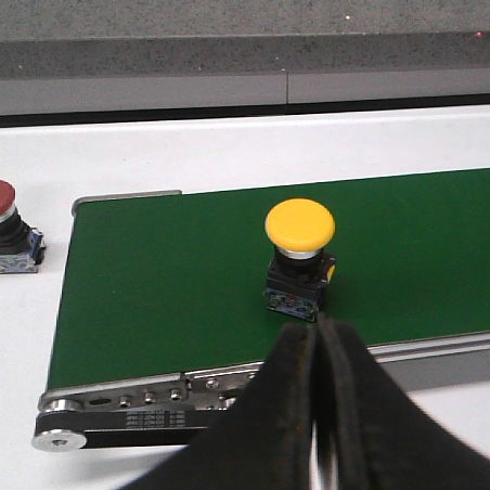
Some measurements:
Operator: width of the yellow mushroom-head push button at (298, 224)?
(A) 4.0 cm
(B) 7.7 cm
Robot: A
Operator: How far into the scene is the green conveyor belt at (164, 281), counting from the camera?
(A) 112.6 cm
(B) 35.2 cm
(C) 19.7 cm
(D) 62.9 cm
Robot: B
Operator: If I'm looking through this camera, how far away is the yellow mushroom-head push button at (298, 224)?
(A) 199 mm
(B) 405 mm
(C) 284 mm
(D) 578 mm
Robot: C
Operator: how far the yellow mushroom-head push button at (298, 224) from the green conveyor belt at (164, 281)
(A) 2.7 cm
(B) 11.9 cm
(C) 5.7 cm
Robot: B
